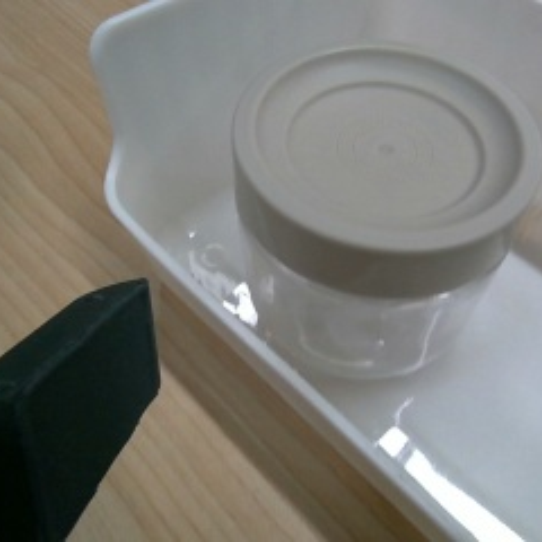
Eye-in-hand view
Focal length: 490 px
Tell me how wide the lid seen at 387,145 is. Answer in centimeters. It's about 7.2 cm across.
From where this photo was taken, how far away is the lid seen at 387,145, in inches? Maybe 5.0 in.
